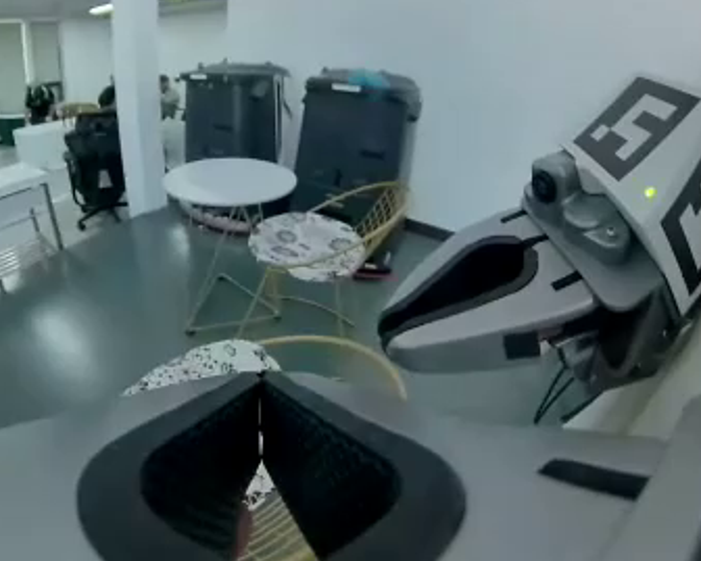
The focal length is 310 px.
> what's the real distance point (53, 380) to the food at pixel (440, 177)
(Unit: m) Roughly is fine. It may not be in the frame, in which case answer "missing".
missing
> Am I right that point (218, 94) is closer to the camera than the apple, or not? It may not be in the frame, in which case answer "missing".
missing
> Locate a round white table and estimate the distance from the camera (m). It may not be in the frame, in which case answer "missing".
(232, 182), 1.01 m
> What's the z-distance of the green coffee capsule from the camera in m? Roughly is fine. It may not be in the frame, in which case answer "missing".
missing
